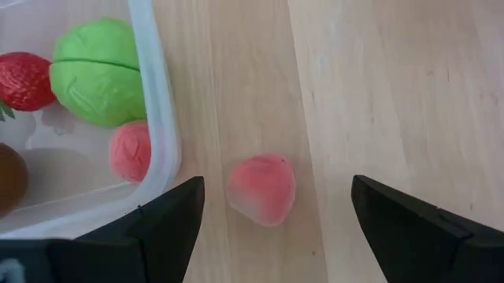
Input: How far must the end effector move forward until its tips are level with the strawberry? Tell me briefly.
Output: 34 millimetres or so.
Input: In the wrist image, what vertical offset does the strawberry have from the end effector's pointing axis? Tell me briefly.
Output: Just 41 millimetres up.
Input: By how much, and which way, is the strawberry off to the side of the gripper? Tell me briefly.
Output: Just about 126 millimetres left.
